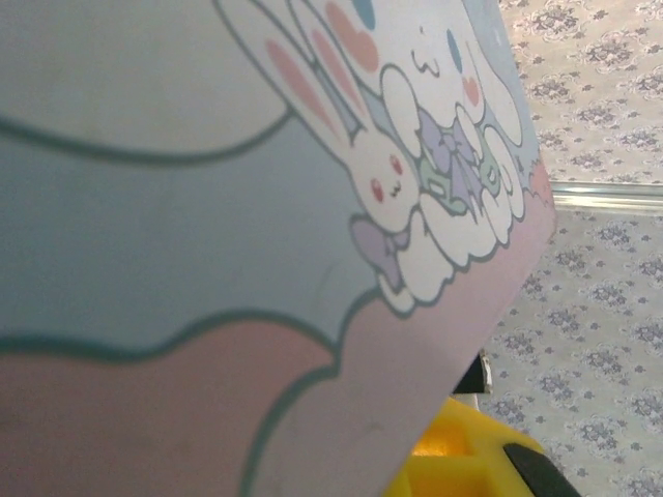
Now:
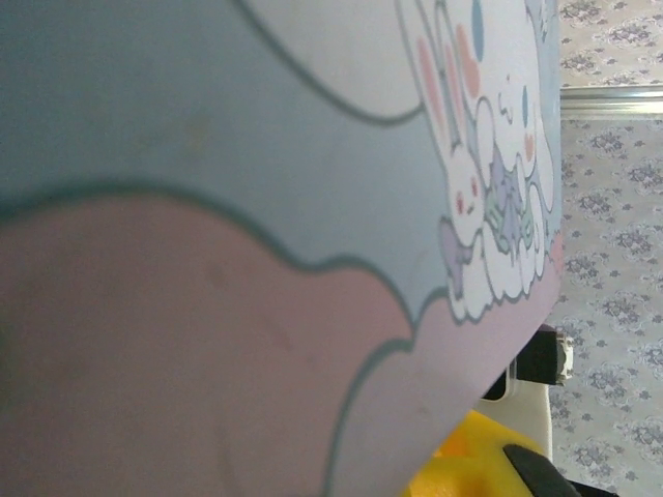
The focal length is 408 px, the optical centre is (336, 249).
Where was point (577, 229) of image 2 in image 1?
[514, 307]
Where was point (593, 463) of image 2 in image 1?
out of view
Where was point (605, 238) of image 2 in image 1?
[539, 316]
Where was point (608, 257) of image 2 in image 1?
[542, 334]
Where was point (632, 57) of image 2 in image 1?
[551, 158]
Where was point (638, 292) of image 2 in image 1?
[570, 369]
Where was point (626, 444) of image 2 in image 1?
out of view
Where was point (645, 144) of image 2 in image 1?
[568, 232]
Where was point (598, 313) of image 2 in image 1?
[536, 389]
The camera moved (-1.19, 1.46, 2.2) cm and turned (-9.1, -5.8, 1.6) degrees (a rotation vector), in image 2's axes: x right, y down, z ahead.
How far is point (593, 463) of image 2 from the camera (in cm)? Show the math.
Same point in image 1: out of view, so can't triangulate
Depth by eye ≈ 59.7 cm
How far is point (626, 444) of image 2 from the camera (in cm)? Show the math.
Same point in image 1: out of view, so can't triangulate
Depth by eye ≈ 58.6 cm
